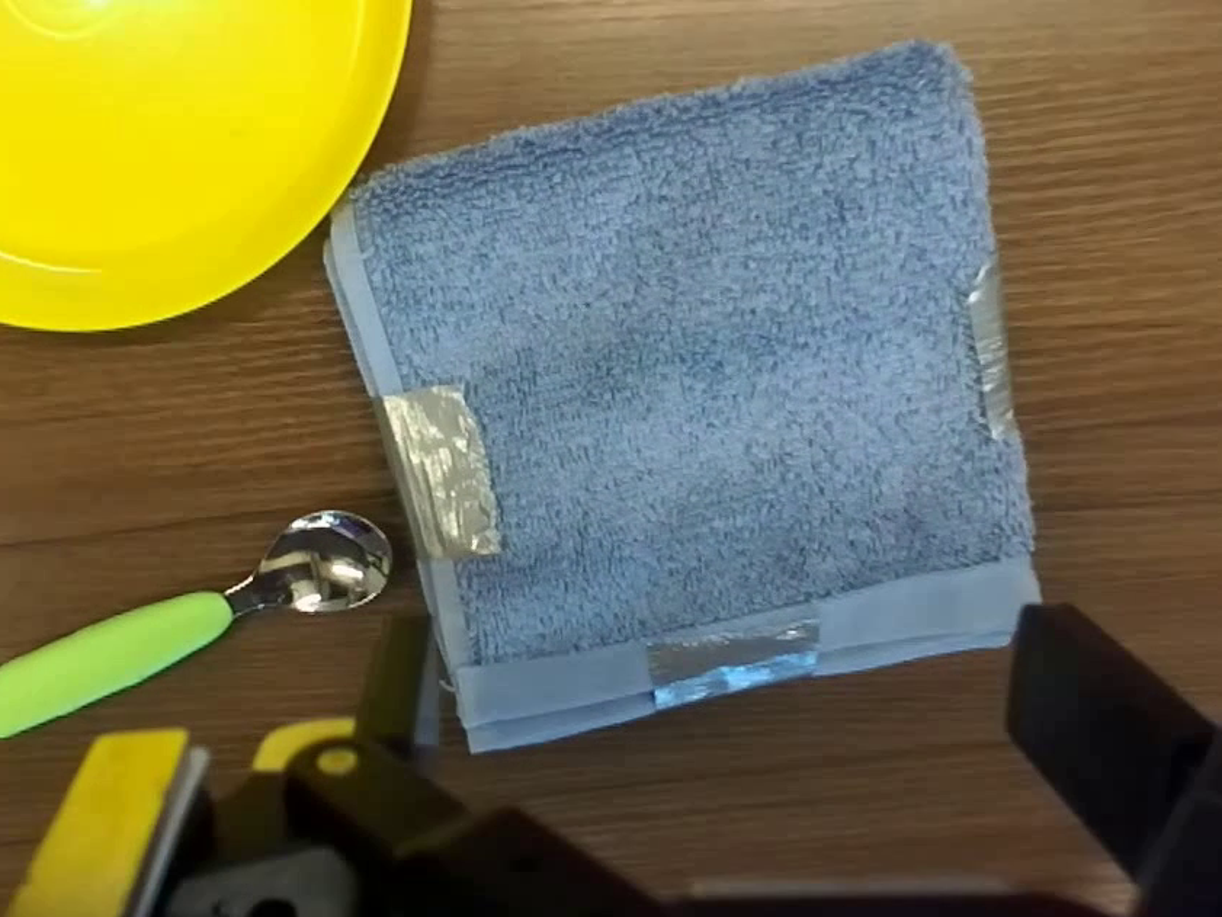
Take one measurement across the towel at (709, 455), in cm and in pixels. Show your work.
True span ≈ 17.8 cm
Edges: (633, 104), (759, 684)
Span in the image = √((759 - 633)² + (684 - 104)²) = 594 px
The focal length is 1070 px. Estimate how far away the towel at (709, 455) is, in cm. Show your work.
Depth = focal length · true span / span in the image = 1070 · 17.8 / 594 = 32.1 cm
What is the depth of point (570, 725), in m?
0.34
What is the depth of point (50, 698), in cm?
34.0
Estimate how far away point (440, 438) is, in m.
0.31
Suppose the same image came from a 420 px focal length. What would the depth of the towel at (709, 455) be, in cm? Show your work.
Depth = focal length · true span / span in the image = 420 · 17.8 / 594 = 12.6 cm
